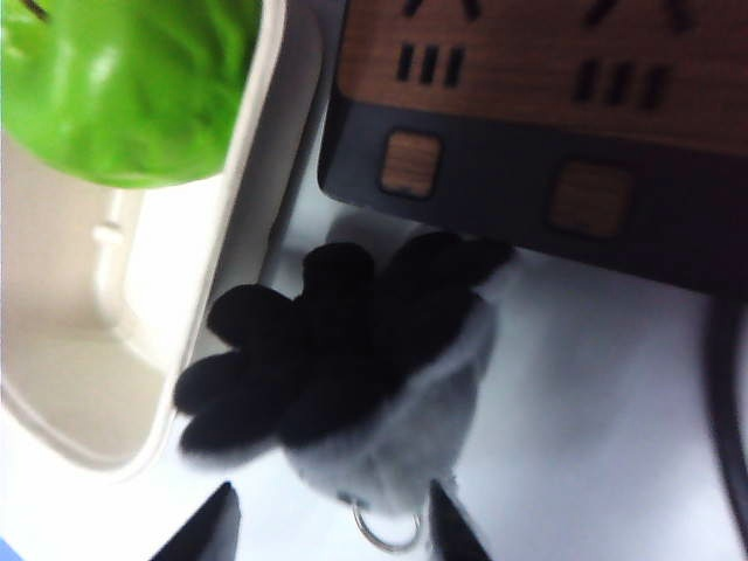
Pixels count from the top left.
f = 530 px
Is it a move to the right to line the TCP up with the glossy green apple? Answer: no
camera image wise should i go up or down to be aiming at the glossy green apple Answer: up
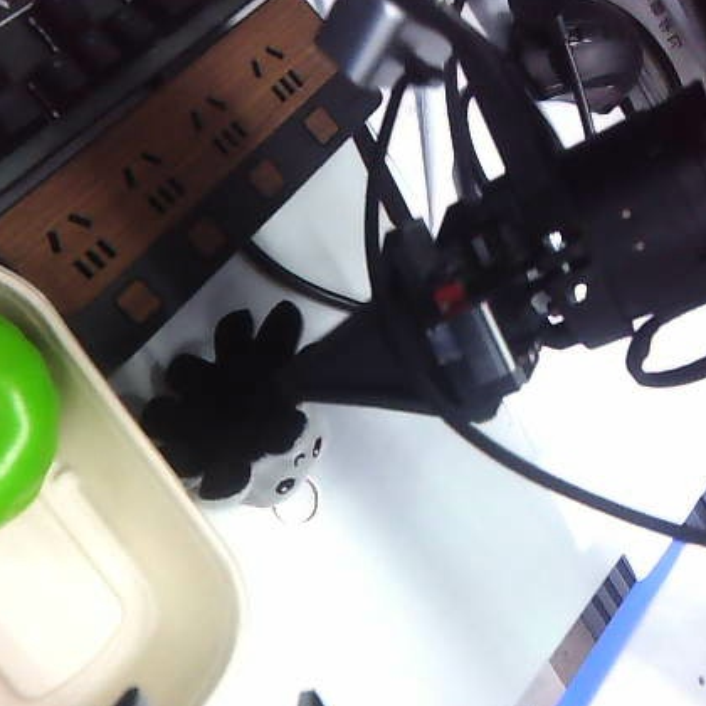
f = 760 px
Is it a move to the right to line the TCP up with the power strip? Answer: no
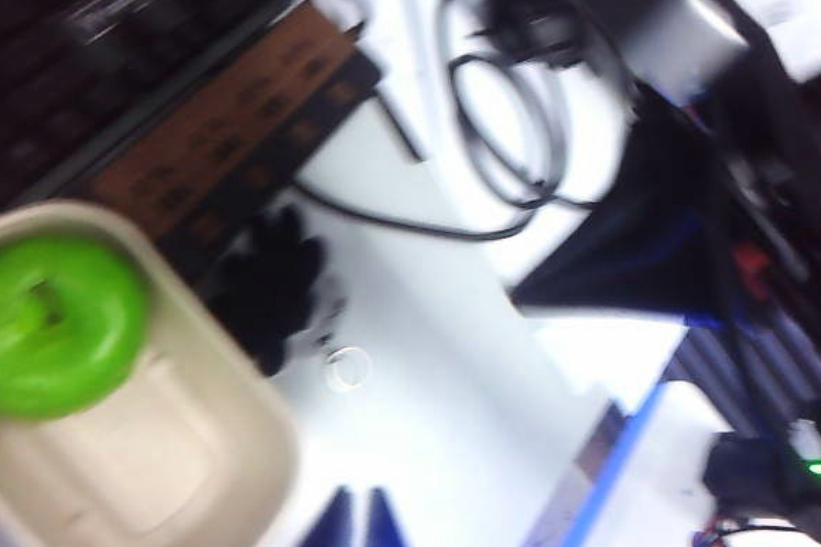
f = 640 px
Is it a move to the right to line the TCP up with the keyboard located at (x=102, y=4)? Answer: no
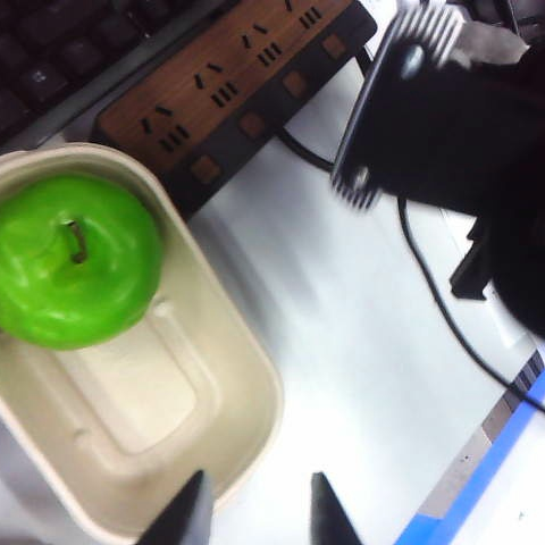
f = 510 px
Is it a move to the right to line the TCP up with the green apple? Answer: no
